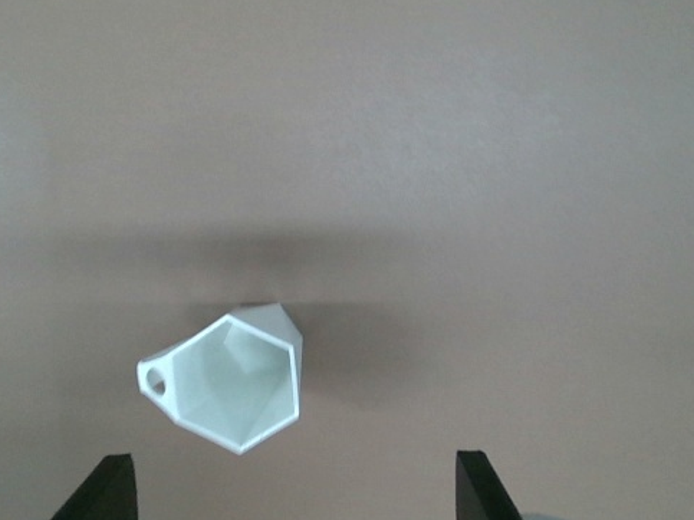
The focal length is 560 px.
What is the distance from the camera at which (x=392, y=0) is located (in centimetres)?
40.0

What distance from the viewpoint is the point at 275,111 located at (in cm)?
41.3

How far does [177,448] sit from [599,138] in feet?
1.334

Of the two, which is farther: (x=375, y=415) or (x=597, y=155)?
(x=375, y=415)

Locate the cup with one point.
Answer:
(232,379)

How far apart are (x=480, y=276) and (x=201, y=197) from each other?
0.724 ft

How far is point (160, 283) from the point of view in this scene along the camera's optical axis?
1.420 feet

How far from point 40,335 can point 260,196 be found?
0.213 meters

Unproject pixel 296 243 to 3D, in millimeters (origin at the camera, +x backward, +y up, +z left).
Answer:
(-425, 13, 39)

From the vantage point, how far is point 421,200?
41.8 centimetres

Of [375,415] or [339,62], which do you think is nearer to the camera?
[339,62]

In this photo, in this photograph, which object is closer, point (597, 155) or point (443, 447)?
point (597, 155)

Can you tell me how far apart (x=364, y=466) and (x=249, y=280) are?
17.5 centimetres

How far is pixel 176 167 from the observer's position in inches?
16.54

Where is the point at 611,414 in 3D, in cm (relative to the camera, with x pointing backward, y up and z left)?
(-43.5, -12.0, -20.5)

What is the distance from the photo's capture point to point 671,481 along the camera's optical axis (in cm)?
44.0

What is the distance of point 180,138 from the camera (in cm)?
41.7

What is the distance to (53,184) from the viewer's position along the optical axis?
425 millimetres
